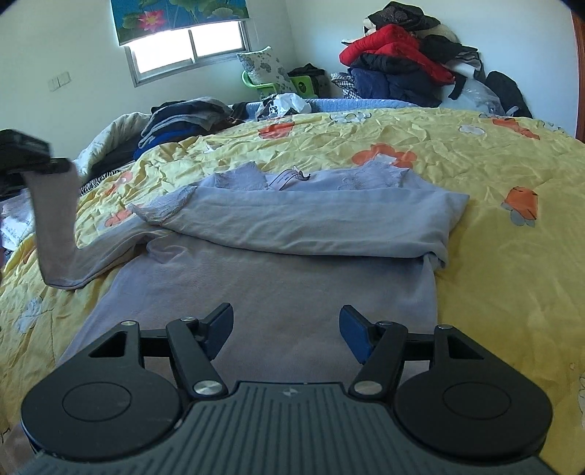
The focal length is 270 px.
red jacket (x, y)	(395, 51)
farther one between point (344, 67) and point (86, 142)	point (344, 67)
